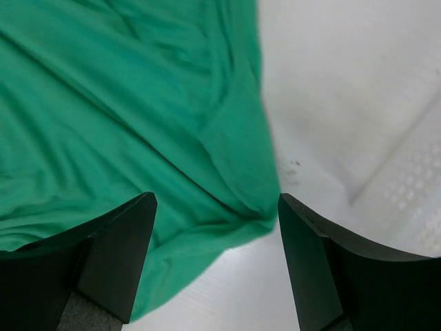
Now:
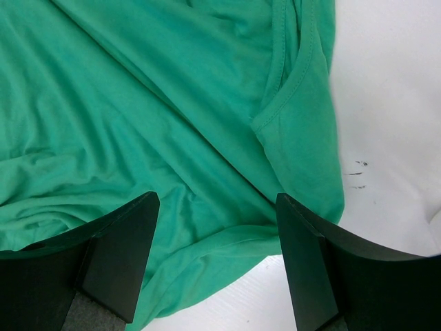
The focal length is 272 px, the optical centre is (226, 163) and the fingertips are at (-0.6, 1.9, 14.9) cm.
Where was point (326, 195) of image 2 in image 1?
[267, 192]
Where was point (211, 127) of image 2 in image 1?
[163, 141]
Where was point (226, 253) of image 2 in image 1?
[186, 253]
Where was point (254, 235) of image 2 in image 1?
[211, 234]
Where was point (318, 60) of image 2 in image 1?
[248, 80]
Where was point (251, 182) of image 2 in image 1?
[202, 187]
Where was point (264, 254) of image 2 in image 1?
[221, 250]
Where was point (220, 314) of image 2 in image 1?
[185, 310]
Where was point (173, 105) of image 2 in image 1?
[127, 124]
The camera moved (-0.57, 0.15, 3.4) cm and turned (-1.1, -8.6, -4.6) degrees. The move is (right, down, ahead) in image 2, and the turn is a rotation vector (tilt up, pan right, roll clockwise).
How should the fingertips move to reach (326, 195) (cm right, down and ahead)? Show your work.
In image 1: (267, 192)
Lens distortion: small, but the point shifts too little to triangulate reliably
Estimated depth ≈ 23.2 cm
Right of the camera = (x − centre x) × depth / focal length = (326 − 226) × 23.2 / 272 = 8.5 cm
Down from the camera = (y − centre y) × depth / focal length = (195 − 163) × 23.2 / 272 = 2.7 cm
From the fingertips = (right, down, depth) − fingertips = (8.5, 2.7, 23.2) − (-0.6, 1.9, 14.9) = (9.1, 0.8, 8.3) cm
Between the fingers? no
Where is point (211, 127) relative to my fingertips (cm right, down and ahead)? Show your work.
In image 1: (163, 141)
Lens distortion: small
With the camera's turn undone = (163, 141) rotated by (1.1, 8.6, 4.6) degrees = (207, 133)
Disparity in y = 133 − 127 = 6 px, too small to triangulate
Estimated depth ≈ 22.9 cm
Right of the camera = (x − centre x) × depth / focal length = (211 − 226) × 22.9 / 272 = -1.3 cm
Down from the camera = (y − centre y) × depth / focal length = (127 − 163) × 22.9 / 272 = -3.0 cm
From the fingertips = (right, down, depth) − fingertips = (-1.3, -3.0, 22.9) − (-0.6, 1.9, 14.9) = (-0.7, -4.9, 8.0) cm
Between the fingers? no
